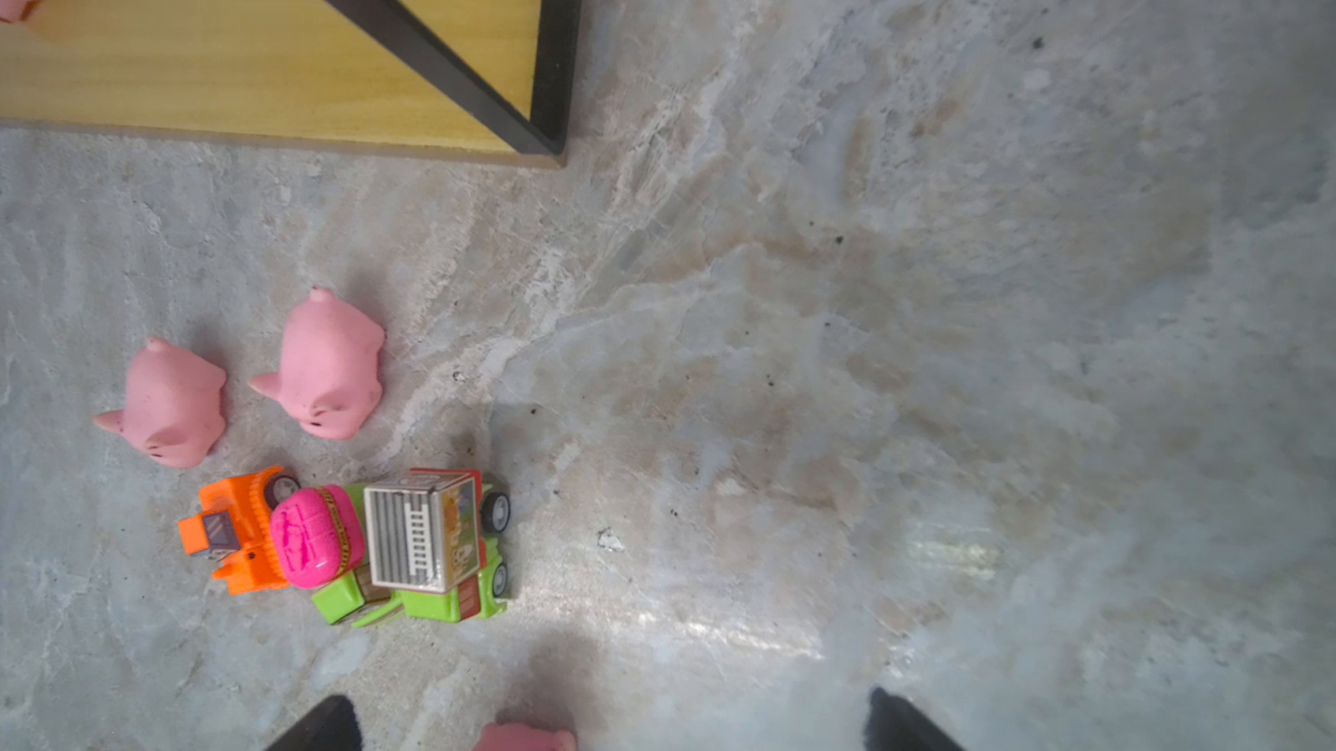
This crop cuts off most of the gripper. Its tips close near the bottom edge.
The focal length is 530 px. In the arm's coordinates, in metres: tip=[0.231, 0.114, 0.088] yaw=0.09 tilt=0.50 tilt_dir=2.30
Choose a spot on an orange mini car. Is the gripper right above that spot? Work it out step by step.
Orange mini car: at (225, 532)
Spot straight below the gripper: (685, 572)
Error right in the picture ≈ -0.161 m
Error up in the picture ≈ 0.007 m
Picture right, in the arm's axes = (cos(yaw), sin(yaw)) = (cos(0.09), sin(0.09)) = (0.996, 0.090)
Picture up, in the arm's axes = (-sin(yaw), cos(yaw)) = (-0.090, 0.996)
Move = error right × picture right + error up × picture up = -0.161 × (0.996, 0.090) + 0.007 × (-0.090, 0.996) = (-0.161, -0.008) m
Target = tip + move = (0.231, 0.114) + (-0.161, -0.008) = (0.070, 0.106) m
Distance to move = √((-0.161)² + (-0.008)²) = 0.161 m
Lined up (within 0.02 m)? 0.161 ≥ 0.02, so no
